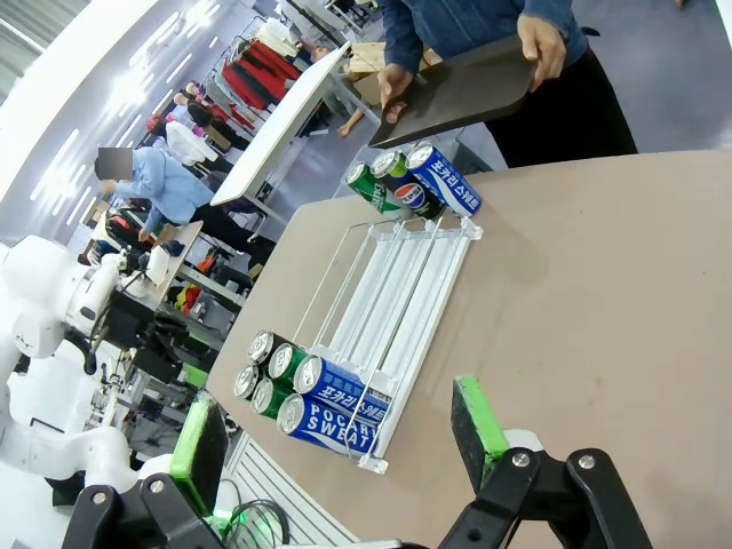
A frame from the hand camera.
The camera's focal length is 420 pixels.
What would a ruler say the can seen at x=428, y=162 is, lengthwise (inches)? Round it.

Around 5 in

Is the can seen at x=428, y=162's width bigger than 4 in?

No

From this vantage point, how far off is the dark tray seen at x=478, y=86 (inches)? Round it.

Around 28 in

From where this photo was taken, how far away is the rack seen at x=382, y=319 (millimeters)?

Around 660 mm

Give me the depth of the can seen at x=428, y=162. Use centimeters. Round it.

Around 58 cm

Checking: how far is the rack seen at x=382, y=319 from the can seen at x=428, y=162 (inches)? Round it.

Around 10 in

